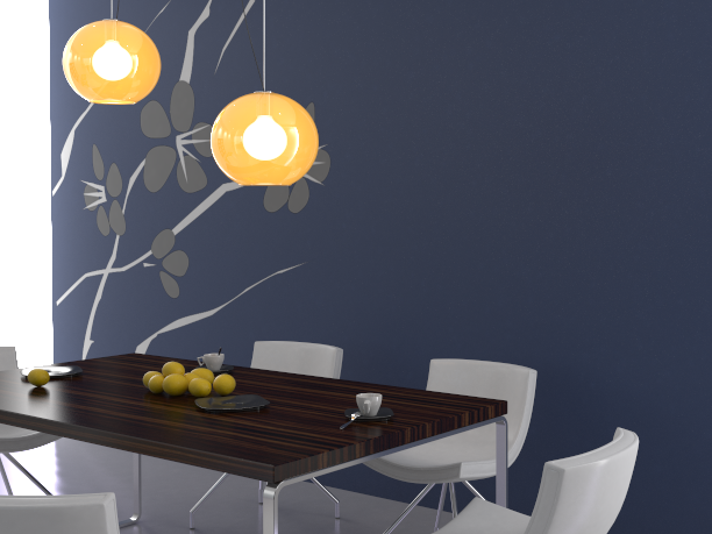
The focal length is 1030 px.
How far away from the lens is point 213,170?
19.4 feet

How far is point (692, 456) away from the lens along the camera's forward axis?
162 inches

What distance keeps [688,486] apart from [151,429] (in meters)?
2.22

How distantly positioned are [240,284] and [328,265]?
68cm

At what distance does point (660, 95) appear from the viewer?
4.13m

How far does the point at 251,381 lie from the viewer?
404 centimetres

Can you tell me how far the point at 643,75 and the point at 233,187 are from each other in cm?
252

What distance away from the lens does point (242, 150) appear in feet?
10.9

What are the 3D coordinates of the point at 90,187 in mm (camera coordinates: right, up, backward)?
(-1681, 504, -6679)

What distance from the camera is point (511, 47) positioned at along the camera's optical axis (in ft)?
15.1

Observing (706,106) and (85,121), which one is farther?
(85,121)

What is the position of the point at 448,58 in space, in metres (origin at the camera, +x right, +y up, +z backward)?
(0.44, 0.98, -4.82)

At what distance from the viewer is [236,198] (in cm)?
580

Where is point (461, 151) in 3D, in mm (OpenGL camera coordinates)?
(493, 539, -4797)

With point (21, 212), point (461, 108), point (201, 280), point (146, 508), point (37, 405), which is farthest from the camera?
point (21, 212)

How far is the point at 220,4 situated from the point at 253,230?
1.30 meters

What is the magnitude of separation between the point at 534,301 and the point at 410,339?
0.74 m

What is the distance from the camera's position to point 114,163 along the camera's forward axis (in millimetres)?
6508

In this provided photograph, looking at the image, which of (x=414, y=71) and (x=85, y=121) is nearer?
(x=414, y=71)

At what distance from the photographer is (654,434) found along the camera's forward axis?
13.9ft

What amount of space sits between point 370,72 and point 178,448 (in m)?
2.70

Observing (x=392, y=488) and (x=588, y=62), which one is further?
(x=392, y=488)

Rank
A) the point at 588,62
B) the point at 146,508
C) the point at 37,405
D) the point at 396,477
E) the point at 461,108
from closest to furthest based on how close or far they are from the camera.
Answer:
the point at 37,405 → the point at 396,477 → the point at 588,62 → the point at 461,108 → the point at 146,508
